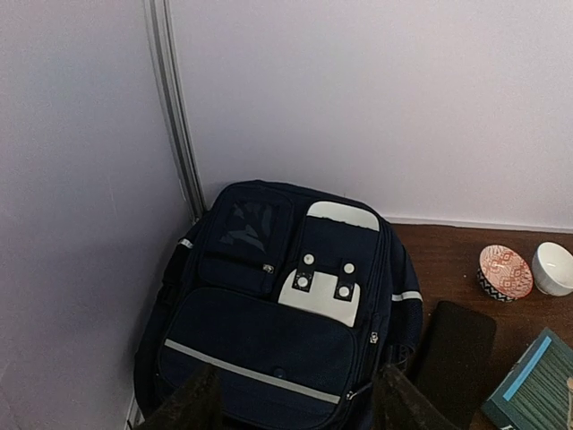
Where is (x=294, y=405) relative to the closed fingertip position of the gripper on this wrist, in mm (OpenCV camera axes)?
(-1, 150, 204)

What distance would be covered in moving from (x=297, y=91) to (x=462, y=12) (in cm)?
30.5

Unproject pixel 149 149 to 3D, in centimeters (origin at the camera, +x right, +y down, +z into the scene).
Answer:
(-23.2, -12.0, 43.6)

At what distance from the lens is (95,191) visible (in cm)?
30.8

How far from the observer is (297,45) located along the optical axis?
1.339ft

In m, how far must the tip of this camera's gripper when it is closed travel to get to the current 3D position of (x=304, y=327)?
0.289

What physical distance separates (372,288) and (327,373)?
137 millimetres

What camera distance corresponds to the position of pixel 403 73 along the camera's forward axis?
42.3 cm

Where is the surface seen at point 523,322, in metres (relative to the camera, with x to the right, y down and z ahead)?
(0.415, 0.178, 0.416)

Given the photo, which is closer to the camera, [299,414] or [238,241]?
[299,414]

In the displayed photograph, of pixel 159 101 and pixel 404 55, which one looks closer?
pixel 404 55

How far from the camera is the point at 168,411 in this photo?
0.063 metres

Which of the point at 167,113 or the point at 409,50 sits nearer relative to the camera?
the point at 409,50

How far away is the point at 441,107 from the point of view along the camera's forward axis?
45.1 centimetres

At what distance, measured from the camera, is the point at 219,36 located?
401 millimetres

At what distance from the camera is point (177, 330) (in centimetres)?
36.2

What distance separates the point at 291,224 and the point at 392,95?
0.271 m

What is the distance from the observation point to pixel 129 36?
323 mm

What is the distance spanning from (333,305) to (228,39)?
1.410 feet

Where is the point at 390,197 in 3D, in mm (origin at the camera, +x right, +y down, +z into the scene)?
(197, -54, 590)

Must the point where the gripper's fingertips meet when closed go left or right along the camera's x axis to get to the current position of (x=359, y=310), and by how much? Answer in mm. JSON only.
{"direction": "right", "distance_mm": 89}

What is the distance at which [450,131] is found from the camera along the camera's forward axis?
18.87 inches

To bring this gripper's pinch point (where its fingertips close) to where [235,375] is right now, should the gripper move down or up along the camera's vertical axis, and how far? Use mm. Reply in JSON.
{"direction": "down", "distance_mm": 126}

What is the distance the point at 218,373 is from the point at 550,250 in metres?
0.646

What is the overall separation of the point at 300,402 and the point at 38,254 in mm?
317
